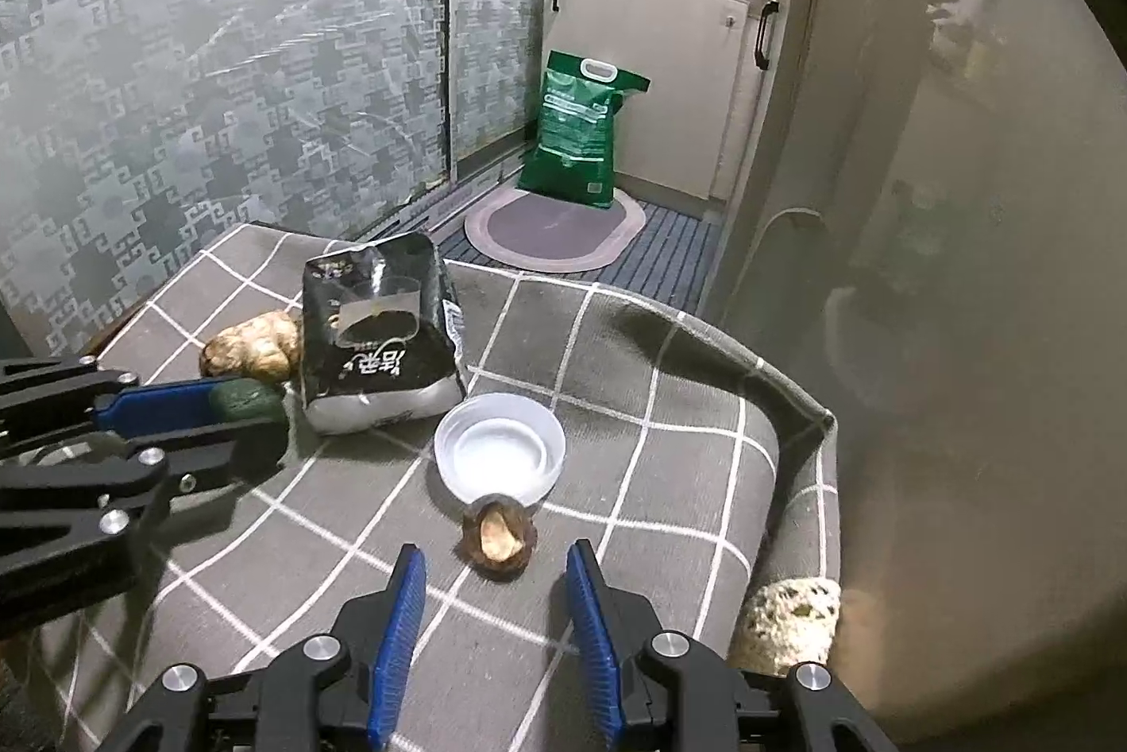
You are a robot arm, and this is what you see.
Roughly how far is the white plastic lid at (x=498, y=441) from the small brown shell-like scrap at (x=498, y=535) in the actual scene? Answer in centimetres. about 3.9 cm
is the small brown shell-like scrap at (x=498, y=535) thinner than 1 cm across no
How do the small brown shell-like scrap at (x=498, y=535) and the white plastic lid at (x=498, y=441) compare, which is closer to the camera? the small brown shell-like scrap
